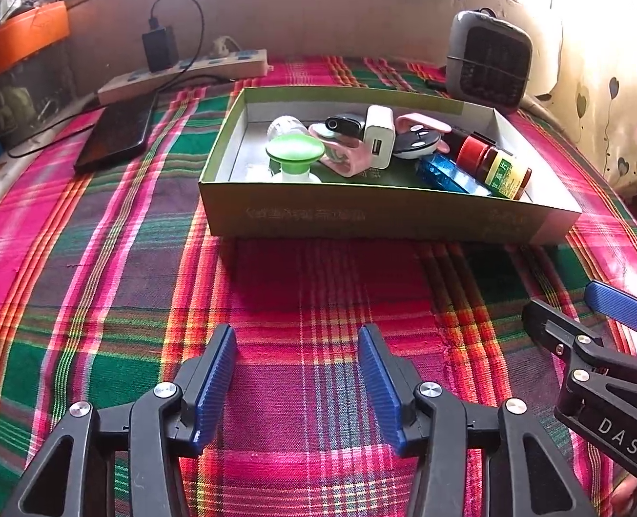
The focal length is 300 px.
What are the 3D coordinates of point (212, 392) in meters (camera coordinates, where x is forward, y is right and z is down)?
(0.079, -0.031, 0.040)

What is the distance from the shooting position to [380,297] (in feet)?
0.465

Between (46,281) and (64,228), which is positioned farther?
(64,228)

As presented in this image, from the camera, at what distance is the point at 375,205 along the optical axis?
0.140 m

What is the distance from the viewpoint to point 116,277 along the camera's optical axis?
0.139 m

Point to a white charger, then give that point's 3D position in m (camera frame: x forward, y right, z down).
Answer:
(378, 137), at (0.184, 0.040, -0.079)

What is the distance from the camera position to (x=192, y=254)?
152 mm

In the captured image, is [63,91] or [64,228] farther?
[63,91]

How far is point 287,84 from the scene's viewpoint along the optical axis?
0.318m

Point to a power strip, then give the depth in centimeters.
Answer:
[198,70], 32.0 centimeters

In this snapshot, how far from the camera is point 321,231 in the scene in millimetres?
153

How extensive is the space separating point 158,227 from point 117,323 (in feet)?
0.217

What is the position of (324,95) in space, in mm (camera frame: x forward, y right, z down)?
(228, 7, -137)

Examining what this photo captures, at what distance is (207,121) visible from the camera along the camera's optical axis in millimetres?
249

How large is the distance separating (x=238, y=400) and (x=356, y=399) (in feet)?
0.155

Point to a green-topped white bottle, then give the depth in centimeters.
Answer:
(295, 155), 15.3 centimeters

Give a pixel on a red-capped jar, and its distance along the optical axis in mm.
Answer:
(499,165), 177 mm

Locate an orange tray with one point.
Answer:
(11,43)

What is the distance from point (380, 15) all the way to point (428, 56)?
11.4 cm

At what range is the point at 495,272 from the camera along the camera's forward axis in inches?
6.08

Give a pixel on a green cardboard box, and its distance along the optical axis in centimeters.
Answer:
(345, 211), 14.3 centimeters

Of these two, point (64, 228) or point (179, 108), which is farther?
point (179, 108)

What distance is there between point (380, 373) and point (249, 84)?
1.145 feet
